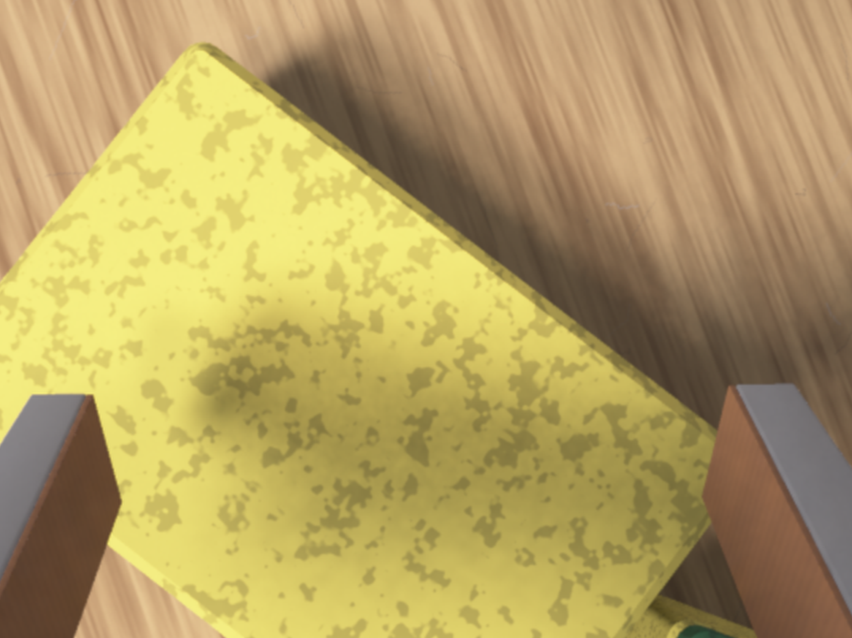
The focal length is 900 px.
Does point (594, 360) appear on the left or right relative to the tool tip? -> right
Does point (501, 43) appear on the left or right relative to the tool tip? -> right
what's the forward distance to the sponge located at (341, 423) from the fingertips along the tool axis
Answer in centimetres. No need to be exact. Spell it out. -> two centimetres
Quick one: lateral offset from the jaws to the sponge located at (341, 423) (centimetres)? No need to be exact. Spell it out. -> left: one centimetre
